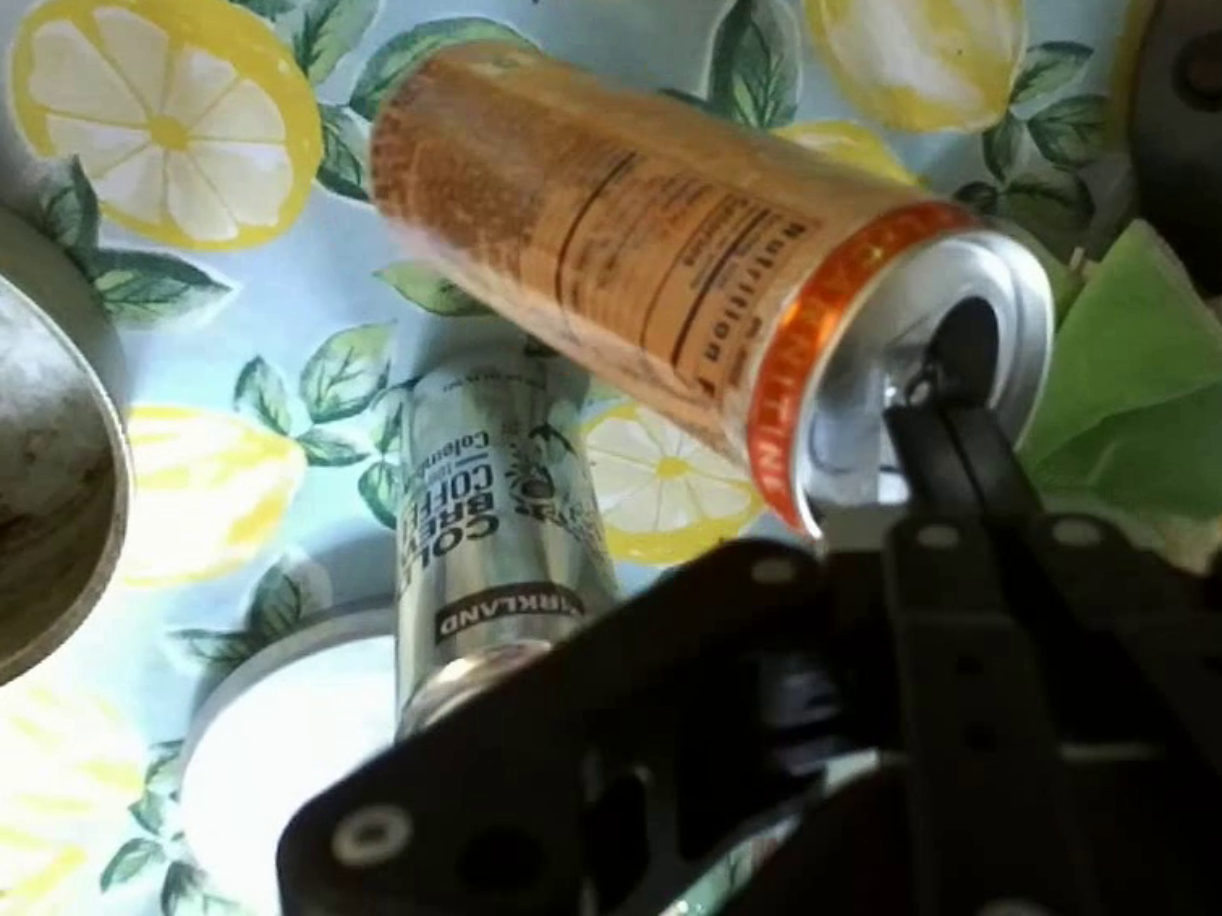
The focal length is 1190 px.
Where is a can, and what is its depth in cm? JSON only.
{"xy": [505, 581], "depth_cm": 27.6}
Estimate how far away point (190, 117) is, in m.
0.329
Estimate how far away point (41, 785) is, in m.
0.421
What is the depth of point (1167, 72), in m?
0.372
